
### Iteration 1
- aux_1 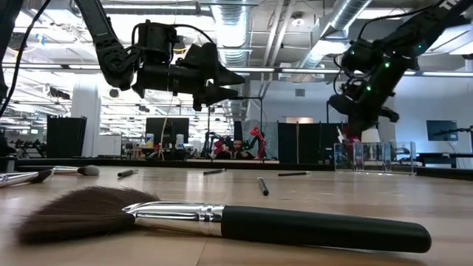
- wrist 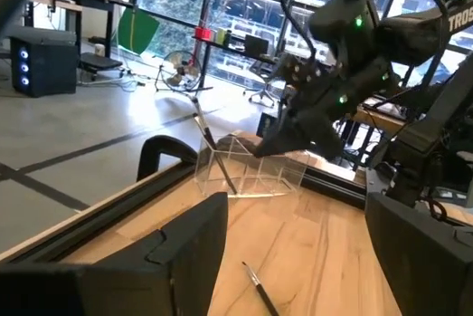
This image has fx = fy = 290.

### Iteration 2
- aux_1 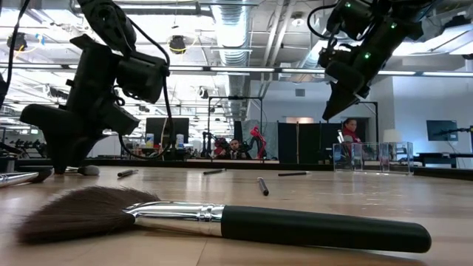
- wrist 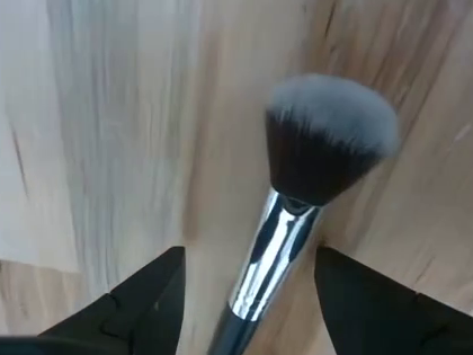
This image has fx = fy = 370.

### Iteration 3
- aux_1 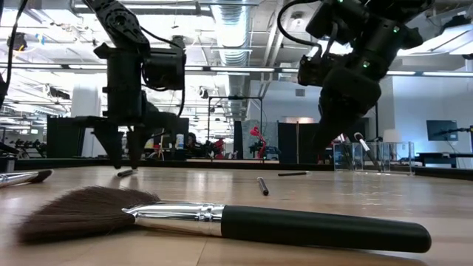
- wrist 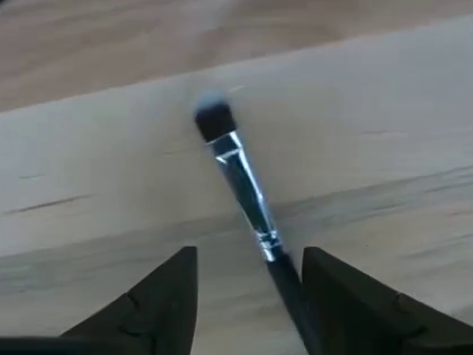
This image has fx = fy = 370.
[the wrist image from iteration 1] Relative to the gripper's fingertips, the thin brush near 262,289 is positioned 2 centimeters left, 18 centimeters down and 15 centimeters forward.
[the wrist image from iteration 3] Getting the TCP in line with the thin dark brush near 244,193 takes 0 centimeters left and 2 centimeters up.
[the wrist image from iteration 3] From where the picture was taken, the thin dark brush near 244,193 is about 12 centimeters away.
